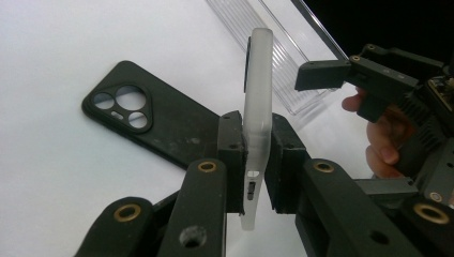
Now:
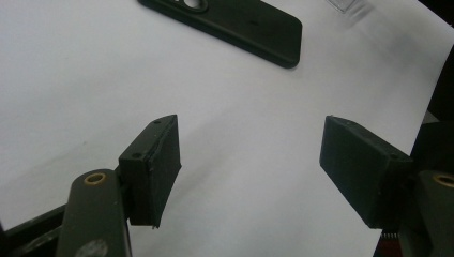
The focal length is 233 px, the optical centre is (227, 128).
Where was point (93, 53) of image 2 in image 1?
[19, 179]
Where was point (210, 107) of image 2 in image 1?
hidden
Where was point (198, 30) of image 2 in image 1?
[139, 145]
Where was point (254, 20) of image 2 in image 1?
[196, 136]
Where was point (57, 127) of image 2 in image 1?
out of view
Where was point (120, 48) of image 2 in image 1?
[50, 172]
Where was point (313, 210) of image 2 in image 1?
out of view
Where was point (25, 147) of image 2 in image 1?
out of view
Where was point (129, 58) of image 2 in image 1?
[57, 183]
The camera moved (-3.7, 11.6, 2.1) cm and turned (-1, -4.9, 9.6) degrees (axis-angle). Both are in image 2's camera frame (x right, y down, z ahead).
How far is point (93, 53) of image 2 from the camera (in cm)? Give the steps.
Same point in image 1: (19, 179)
Lens distortion: small
With the camera's turn undone = (19, 179) rotated by (1, 4.9, -9.6) degrees = (63, 202)
Disparity in y = 202 - 53 = 149 px
Pixels from centre = 202 - 128 = 74 px
Depth = (focal length · move down - pixels from centre · move ahead) / disparity = (233 · 11.6 - 74 · 2.1) / 149 = (2702.8 - 155.4) / 149 = 2547.4 / 149 = 17.1 cm
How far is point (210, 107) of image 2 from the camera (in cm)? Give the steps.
Same point in image 1: hidden, so can't triangulate
Estimated depth ≈ 17.9 cm
